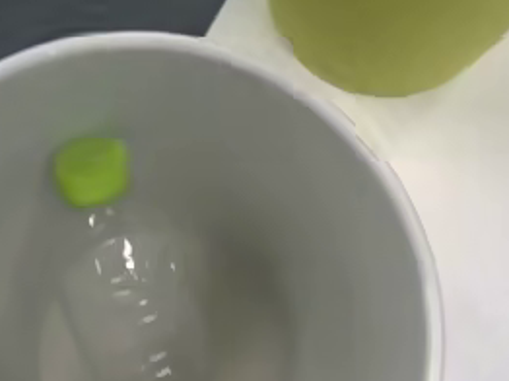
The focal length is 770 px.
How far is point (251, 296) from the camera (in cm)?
47.6
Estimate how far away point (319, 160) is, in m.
0.289
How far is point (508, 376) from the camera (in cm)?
48.0
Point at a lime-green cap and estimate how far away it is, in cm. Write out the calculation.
Pixel: (78, 172)
Edge pixels: (55, 173), (129, 173)
Apparent span = 129 − 55 = 74 px
Real span ≈ 3.1 cm
Depth = focal length × real span / apparent span = 770 × 3.1 / 74 = 32.3 cm
